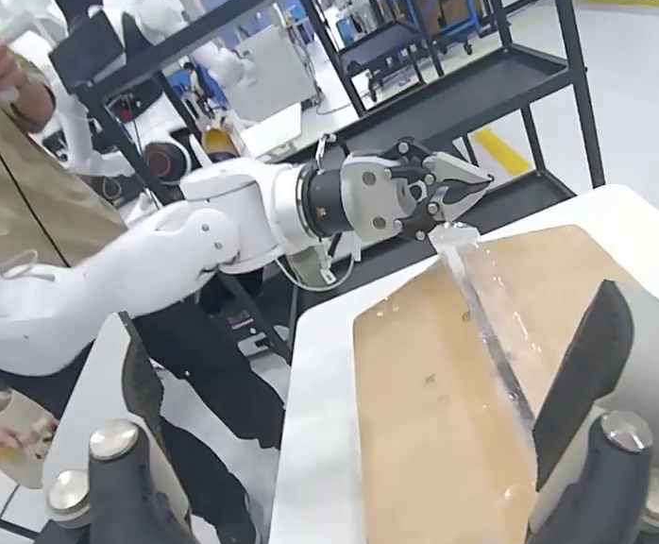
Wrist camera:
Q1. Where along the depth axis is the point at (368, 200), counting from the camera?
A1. Approximately 39.2 centimetres.

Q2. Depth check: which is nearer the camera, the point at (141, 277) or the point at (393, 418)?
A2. The point at (393, 418) sits closer.

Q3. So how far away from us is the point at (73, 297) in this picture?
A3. Around 48.8 centimetres.

